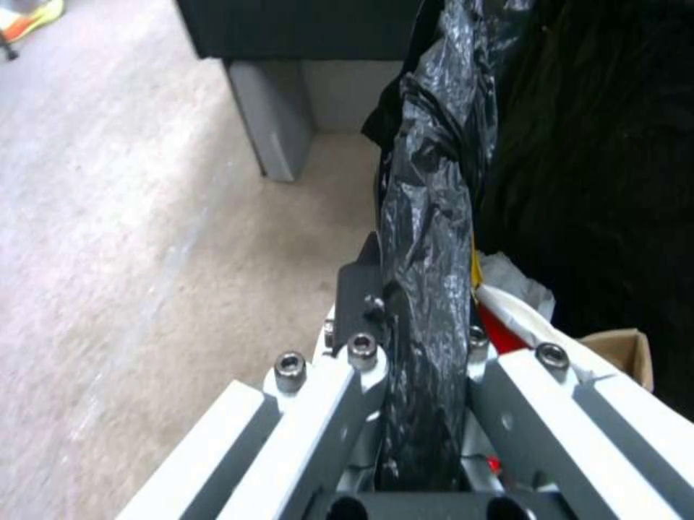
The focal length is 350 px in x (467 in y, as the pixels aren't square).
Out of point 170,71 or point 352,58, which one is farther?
point 170,71

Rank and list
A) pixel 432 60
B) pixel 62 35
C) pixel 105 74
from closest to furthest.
pixel 432 60 < pixel 105 74 < pixel 62 35

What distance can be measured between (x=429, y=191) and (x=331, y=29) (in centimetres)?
35.8

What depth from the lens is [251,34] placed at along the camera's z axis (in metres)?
0.453

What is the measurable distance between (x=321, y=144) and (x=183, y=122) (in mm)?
355

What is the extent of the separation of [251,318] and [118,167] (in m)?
0.484

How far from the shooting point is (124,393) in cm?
49.1

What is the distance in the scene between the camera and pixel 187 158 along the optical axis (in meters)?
0.728

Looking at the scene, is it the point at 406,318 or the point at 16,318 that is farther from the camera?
the point at 16,318

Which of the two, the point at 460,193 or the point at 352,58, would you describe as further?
the point at 352,58

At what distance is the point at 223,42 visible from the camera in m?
0.476

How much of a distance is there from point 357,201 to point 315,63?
0.190 m

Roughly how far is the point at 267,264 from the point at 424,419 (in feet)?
1.586

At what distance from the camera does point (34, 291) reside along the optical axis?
0.623 m

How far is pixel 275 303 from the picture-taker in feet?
1.690

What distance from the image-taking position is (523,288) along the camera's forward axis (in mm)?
275

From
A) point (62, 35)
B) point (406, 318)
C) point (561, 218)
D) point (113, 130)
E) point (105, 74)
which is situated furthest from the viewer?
point (62, 35)

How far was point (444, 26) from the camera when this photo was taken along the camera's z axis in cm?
13.1

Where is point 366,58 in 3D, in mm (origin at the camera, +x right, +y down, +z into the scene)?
(28, -185, 425)

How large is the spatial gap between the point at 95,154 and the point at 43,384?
444 millimetres

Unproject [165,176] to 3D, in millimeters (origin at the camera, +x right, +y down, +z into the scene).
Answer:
(-358, -132, 712)

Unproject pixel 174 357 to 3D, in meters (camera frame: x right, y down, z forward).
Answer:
(-0.241, 0.102, 0.504)

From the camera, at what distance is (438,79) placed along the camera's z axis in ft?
0.407
